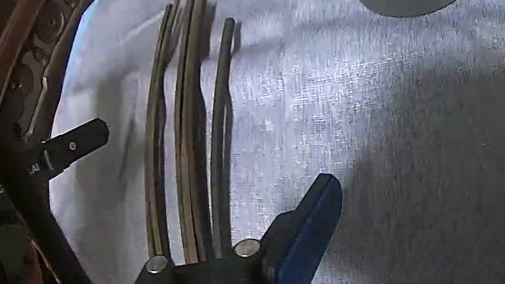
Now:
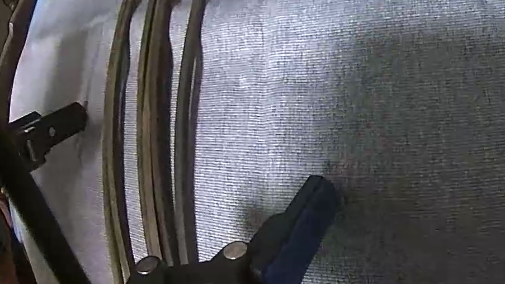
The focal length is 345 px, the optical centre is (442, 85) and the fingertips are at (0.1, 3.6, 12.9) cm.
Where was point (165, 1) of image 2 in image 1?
[194, 57]
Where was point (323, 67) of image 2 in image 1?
[337, 107]
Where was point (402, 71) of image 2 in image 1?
[405, 105]
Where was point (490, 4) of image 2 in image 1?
[479, 36]
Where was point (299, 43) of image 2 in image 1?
[315, 87]
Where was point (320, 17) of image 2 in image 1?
[331, 63]
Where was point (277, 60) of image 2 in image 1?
[296, 104]
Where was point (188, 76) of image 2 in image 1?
[219, 122]
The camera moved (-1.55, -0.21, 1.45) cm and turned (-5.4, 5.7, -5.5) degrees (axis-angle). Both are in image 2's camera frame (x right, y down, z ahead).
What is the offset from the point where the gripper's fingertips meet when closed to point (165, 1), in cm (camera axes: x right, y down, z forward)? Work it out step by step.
Same point in image 1: (194, 57)
Lens distortion: too large to triangulate
Depth ≈ 14.5 cm
Right of the camera ≈ -15.9 cm
Down from the camera ≈ -4.8 cm
From the fingertips = (right, down, depth) − fingertips = (-15.9, -4.8, 14.5) − (0.1, 3.6, 12.9) = (-16.0, -8.4, 1.6) cm
Between the fingers? no
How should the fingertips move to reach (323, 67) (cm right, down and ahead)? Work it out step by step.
Same point in image 1: (337, 107)
Lens distortion: small
With the camera's turn undone = (337, 107) rotated by (5.4, -5.7, 5.5) degrees = (298, 62)
Parallax in x = 298 − 323 = -25 px
Pixels from centre = 298 − 442 = -144 px
Depth = (focal length × move right − pixels from centre × move ahead) / parallax = (345 × (-1.55) − (-144) × 1.45) / (-25) = (-534.75 − (-208.8)) / (-25) = -325.95 / (-25) = 13.0 cm
Right of the camera ≈ -4.7 cm
Down from the camera ≈ -0.7 cm
From the fingertips = (right, down, depth) − fingertips = (-4.7, -0.7, 13.0) − (0.1, 3.6, 12.9) = (-4.8, -4.3, 0.1) cm
Between the fingers? no
